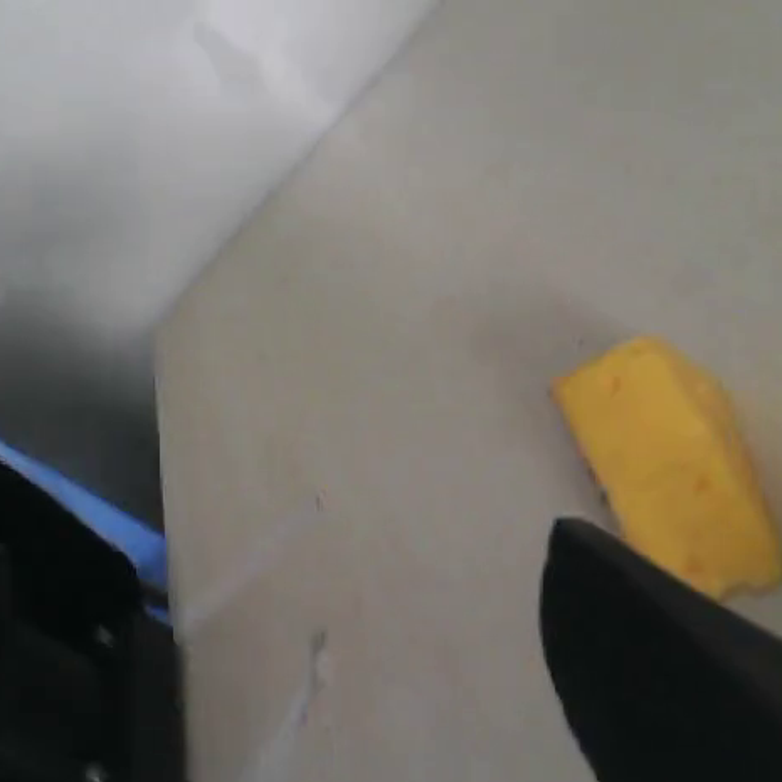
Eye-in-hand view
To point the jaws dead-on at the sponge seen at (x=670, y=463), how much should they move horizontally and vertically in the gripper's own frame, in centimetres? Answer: Move the gripper 10.4 centimetres right and 2.5 centimetres down.
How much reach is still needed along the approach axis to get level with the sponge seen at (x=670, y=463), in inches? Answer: Roughly 3.5 inches ahead of the tips.
